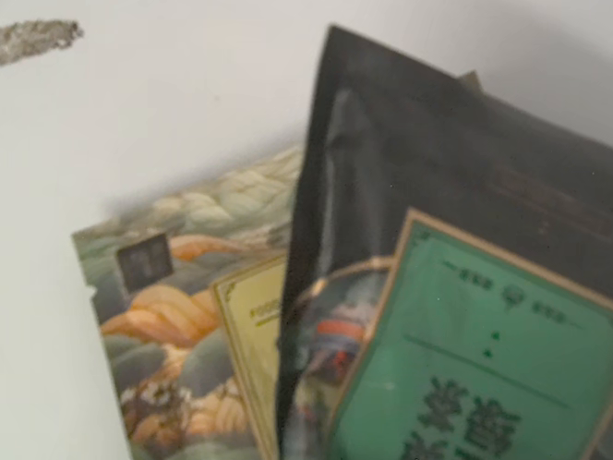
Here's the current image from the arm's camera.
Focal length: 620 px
does the spot at pixel x=453, y=274 sit closer to the lens than the spot at pixel x=295, y=28 does
Return JSON.
Answer: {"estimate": true}
How much distance separates the camera from the green-label tea bag at x=494, y=391? Measure in inches. Return JSON.
Answer: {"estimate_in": 4.1}
Find the depth of the spot at pixel x=197, y=256. Measure in inches. Return JSON.
Answer: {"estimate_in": 4.5}
How far away does the spot at pixel x=304, y=357 sit from the point where this was shot? Measure in inches. Return JSON.
Answer: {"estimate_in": 4.2}
What's the distance from my viewpoint to the spot at pixel x=593, y=72? Measure in inches. Return JSON.
Answer: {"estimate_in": 4.9}
How far away does the spot at pixel x=294, y=413 sit from the point where this was shot? Measure in inches. Return JSON.
Answer: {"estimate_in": 4.2}
